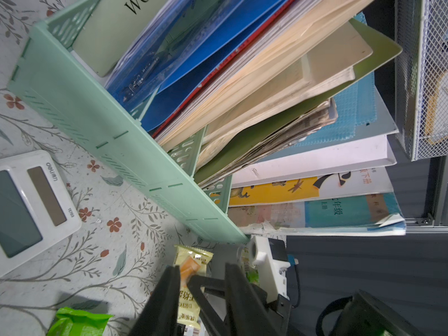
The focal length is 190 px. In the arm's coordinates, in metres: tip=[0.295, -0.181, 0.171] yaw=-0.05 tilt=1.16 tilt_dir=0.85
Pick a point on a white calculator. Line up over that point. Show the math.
White calculator: at (4, 209)
Where the gripper would land: (65, 257)
Error right in the picture ≈ -0.055 m
Error up in the picture ≈ 0.035 m
Picture right, in the arm's axes = (cos(yaw), sin(yaw)) = (cos(-0.05), sin(-0.05)) = (0.999, -0.050)
Picture up, in the arm's axes = (-sin(yaw), cos(yaw)) = (0.050, 0.999)
Move = error right × picture right + error up × picture up = -0.055 × (0.999, -0.050) + 0.035 × (0.050, 0.999) = (-0.053, 0.038) m
Goal = tip + move = (0.295, -0.181) + (-0.053, 0.038) = (0.242, -0.143) m
Distance to move = √((-0.053)² + 0.038²) = 0.065 m
Lined up to begin with (within 0.02 m)? 0.065 ≥ 0.02, so no
